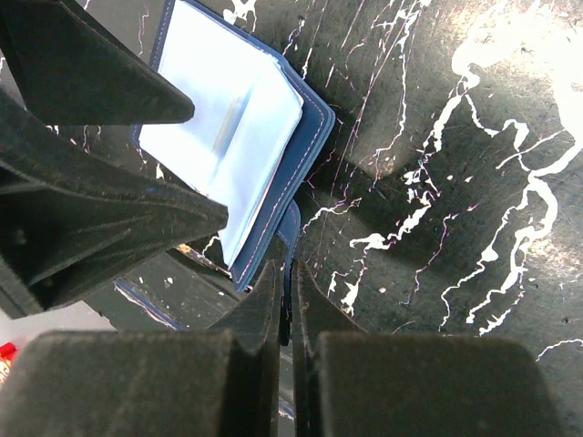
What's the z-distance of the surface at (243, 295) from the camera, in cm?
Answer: 26.6 cm
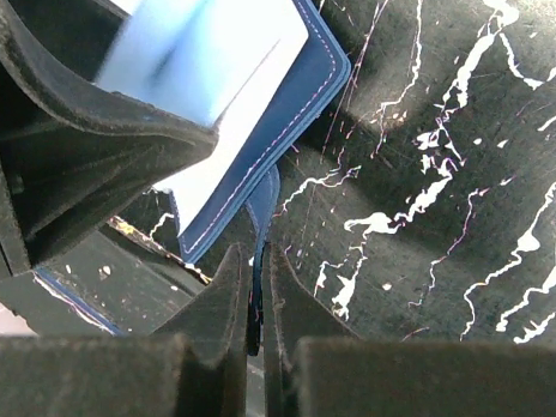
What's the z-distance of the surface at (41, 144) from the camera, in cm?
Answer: 11.6 cm
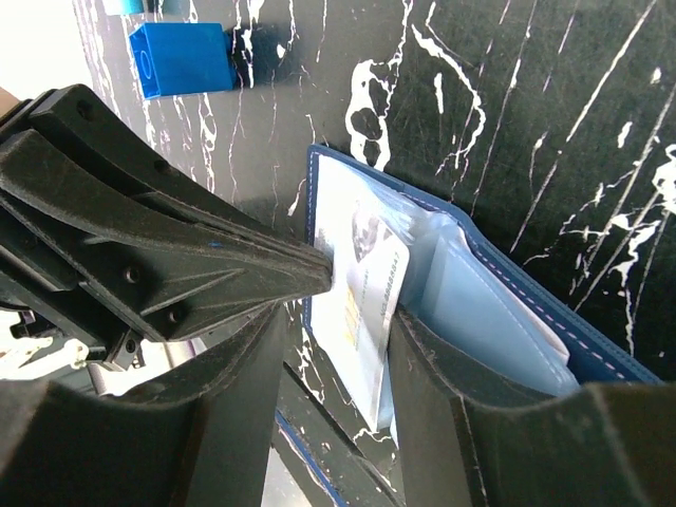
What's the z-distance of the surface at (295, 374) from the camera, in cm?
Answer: 29.6 cm
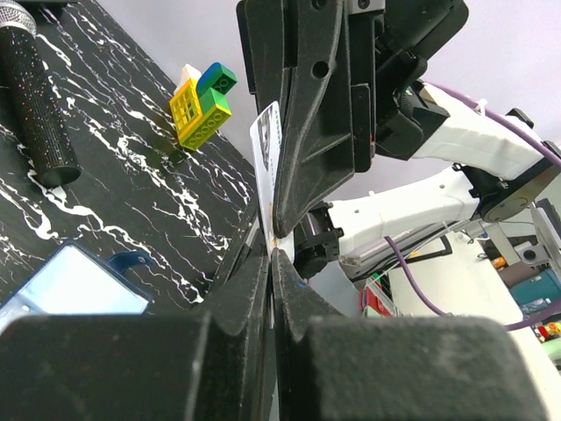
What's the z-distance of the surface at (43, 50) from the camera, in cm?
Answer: 44.8 cm
